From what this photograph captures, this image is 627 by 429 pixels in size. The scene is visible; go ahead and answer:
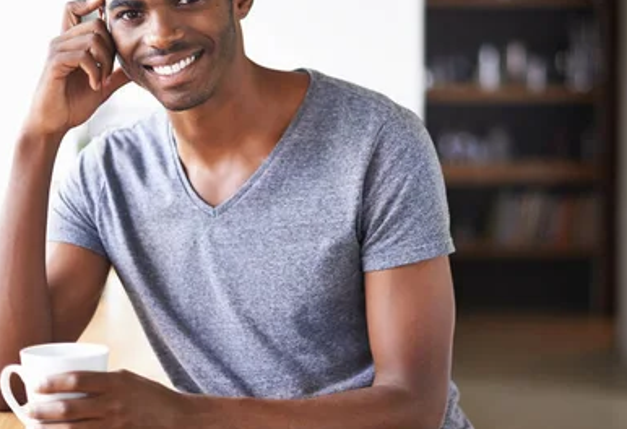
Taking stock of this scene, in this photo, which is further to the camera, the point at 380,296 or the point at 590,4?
the point at 590,4

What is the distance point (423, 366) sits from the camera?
1544 millimetres

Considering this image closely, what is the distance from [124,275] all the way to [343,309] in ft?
1.03

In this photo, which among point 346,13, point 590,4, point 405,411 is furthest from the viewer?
point 590,4

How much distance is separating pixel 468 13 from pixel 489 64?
40 centimetres

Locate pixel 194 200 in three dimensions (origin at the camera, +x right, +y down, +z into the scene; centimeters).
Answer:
(-16, -2, 166)

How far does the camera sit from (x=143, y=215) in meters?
1.70

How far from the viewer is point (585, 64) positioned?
7.07 m

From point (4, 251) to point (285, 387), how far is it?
0.41 m

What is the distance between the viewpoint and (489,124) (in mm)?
7316

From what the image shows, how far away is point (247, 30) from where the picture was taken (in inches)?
145

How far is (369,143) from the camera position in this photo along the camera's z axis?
64.0 inches

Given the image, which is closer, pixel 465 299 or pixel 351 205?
pixel 351 205

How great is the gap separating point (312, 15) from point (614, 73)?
12.6 feet

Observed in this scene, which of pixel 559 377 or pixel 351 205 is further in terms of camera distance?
pixel 559 377

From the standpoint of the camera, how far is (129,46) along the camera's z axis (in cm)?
167

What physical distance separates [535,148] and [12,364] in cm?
602

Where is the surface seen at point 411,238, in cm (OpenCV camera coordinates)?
(12, 3, 158)

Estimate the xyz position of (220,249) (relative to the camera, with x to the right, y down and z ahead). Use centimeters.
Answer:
(-12, 5, 163)

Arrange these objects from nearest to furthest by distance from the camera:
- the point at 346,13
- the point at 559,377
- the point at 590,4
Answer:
the point at 346,13, the point at 559,377, the point at 590,4

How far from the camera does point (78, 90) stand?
176 centimetres

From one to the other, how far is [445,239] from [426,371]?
0.17 m

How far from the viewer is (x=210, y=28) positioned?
165 centimetres
